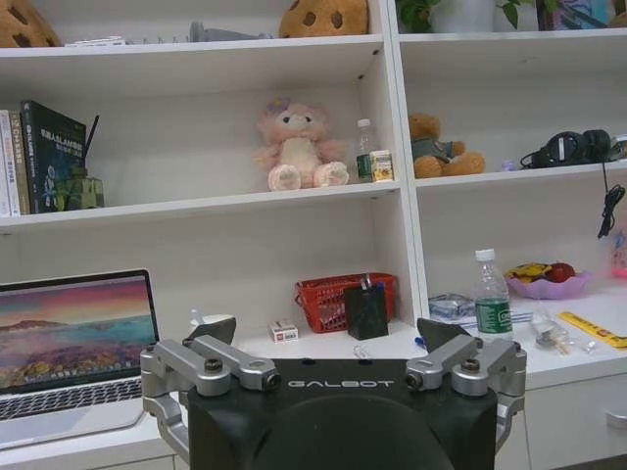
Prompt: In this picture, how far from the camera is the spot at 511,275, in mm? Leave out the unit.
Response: 1115

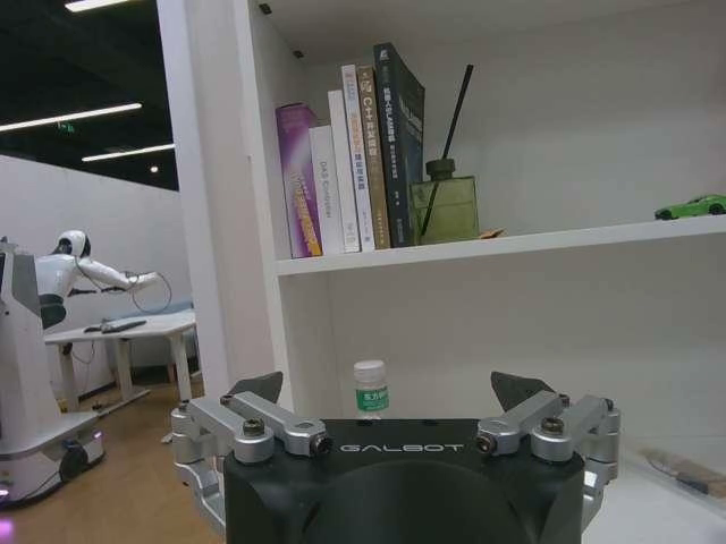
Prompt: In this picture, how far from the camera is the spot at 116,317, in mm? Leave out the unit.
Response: 4178

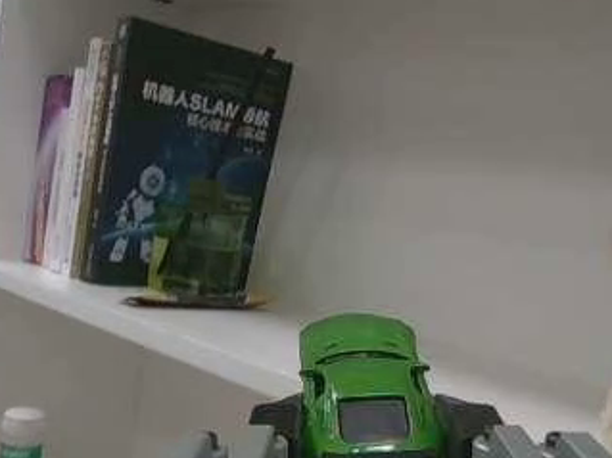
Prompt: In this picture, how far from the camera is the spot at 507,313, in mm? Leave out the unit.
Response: 621

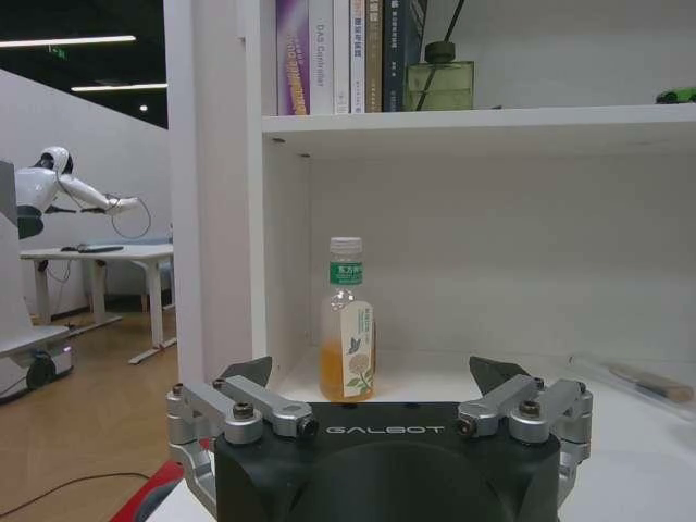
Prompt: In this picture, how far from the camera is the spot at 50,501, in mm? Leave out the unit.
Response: 1477

